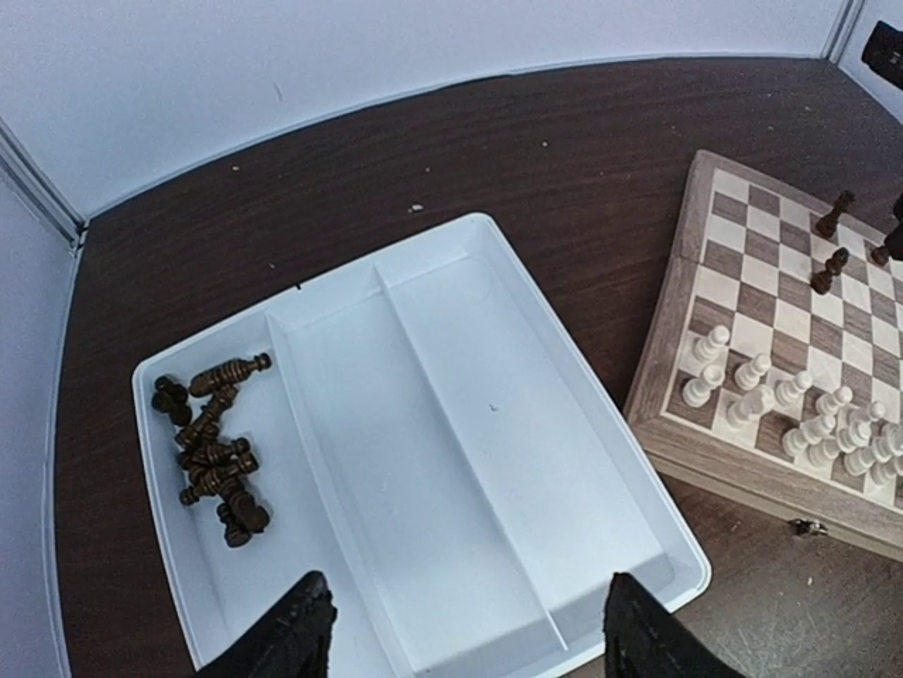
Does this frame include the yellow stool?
No
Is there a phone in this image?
No
